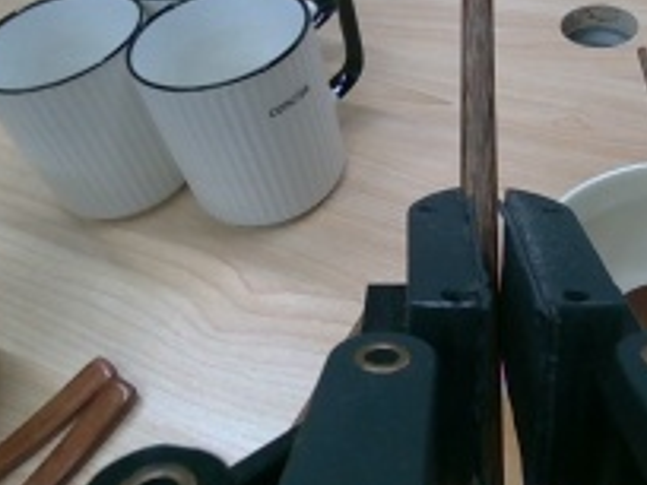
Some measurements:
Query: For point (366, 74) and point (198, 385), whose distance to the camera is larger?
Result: point (366, 74)
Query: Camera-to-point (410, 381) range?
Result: 6.6 cm
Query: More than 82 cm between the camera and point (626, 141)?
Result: no
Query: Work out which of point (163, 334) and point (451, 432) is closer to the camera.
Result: point (451, 432)
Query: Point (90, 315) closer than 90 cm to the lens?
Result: yes
